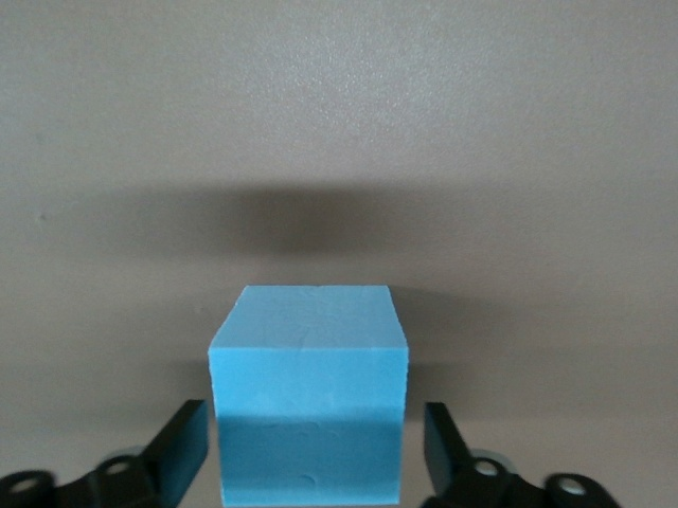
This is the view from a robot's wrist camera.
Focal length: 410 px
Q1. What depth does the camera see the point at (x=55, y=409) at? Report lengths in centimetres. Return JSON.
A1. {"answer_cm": 18.7}

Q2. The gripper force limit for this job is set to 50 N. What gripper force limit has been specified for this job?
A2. The specified gripper force limit is 50 N.

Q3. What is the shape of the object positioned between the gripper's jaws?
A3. A cube-like block

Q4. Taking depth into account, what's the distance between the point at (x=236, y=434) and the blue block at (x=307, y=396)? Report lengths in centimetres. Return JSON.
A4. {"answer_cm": 2.6}

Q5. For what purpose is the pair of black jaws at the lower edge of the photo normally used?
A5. They are normally used to grasp and hold objects.

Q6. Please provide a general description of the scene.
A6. A light blue block rests on a plain greyish-beige surface between two black gripper fingers at the lower edge of the view. Soft, dark shadows fall across the surface behind and beside the block. The rest of the surface appears largely empty.

